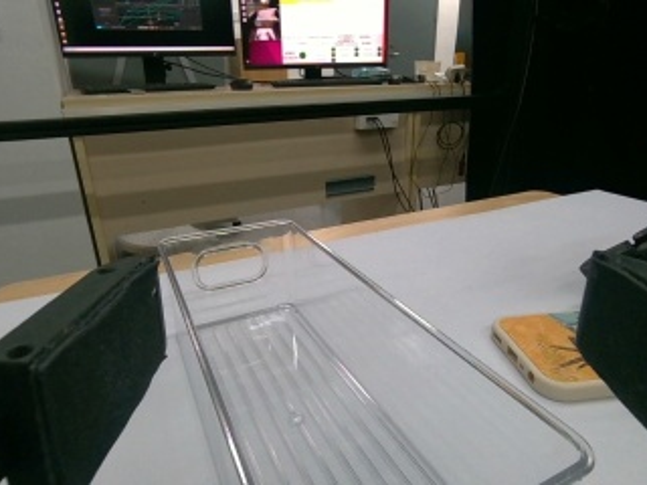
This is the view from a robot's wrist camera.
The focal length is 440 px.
| the spot at column 530, row 69 camera range | 137cm. |
| point-to-point distance the spot at column 362, row 73–the spot at column 336, row 205 | 64cm. |
| the spot at column 312, row 419 z-depth | 24cm. |
| deeper object, the spot at column 453, row 164 vs the spot at column 364, row 239 | The spot at column 453, row 164. |
